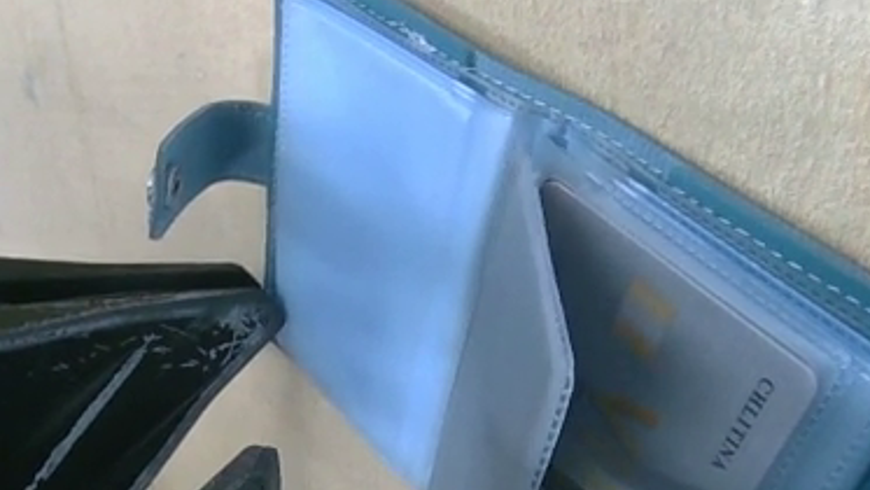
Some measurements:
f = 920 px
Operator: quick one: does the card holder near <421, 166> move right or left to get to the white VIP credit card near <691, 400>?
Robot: Right.
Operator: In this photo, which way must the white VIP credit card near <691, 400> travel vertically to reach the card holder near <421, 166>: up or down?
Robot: Up.
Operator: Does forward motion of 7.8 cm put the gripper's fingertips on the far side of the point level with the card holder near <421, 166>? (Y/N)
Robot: Y.
